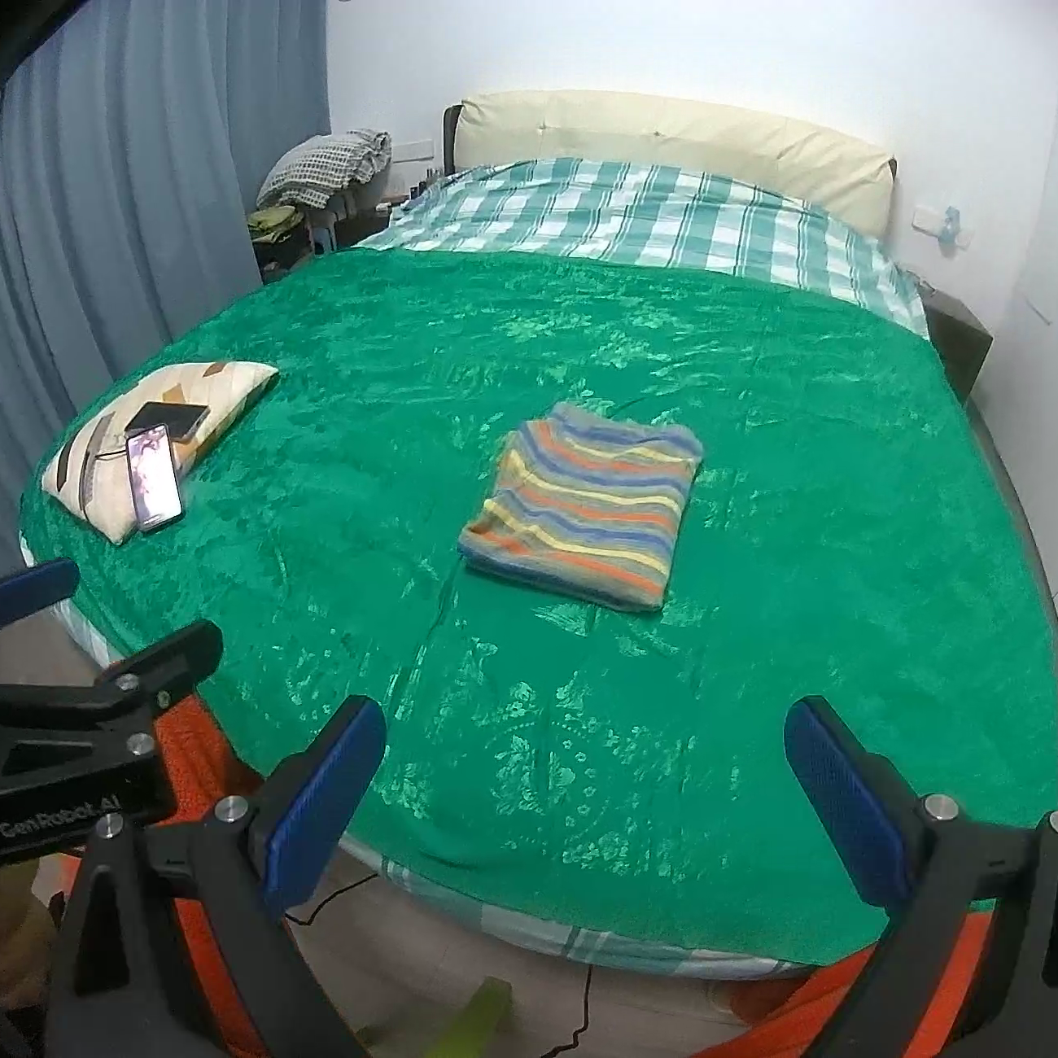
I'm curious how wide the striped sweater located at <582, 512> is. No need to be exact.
21 centimeters
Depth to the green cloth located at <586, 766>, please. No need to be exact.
37 centimeters
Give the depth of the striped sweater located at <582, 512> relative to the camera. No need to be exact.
54 centimeters
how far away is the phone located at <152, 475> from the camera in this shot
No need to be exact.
52 centimeters
